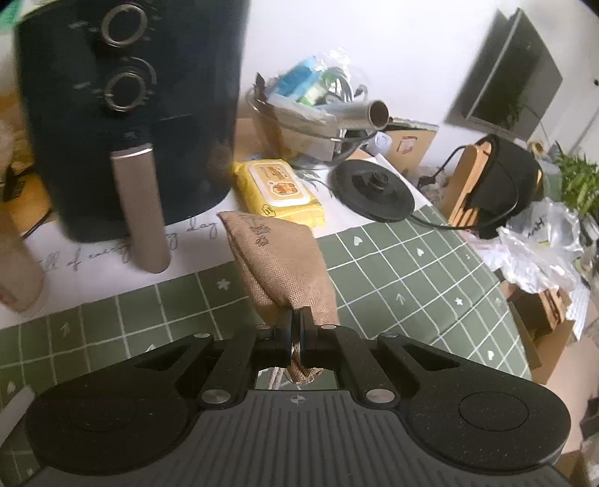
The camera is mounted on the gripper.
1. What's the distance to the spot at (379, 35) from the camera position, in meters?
0.557
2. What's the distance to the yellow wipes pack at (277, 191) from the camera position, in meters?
0.348
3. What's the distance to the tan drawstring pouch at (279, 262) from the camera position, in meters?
0.171
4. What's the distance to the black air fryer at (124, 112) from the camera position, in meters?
0.172
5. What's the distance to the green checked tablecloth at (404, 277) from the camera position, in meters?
0.360
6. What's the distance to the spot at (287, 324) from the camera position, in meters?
0.114
